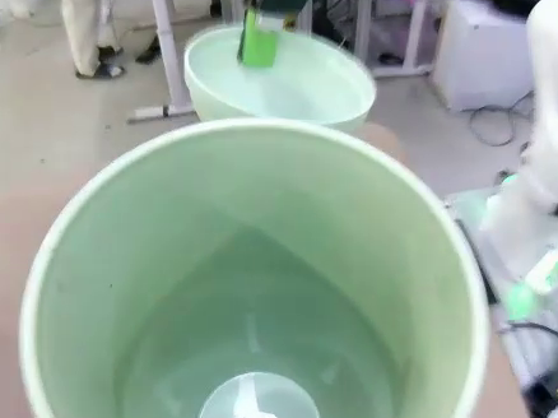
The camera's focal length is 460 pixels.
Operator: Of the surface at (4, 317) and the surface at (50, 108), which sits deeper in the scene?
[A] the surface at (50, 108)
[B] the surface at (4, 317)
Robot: A
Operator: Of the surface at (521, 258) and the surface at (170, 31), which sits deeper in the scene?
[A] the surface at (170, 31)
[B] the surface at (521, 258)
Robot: A
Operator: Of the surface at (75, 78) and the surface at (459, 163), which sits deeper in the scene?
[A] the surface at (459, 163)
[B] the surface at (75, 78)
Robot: B
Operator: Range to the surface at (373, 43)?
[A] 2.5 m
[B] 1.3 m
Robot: A
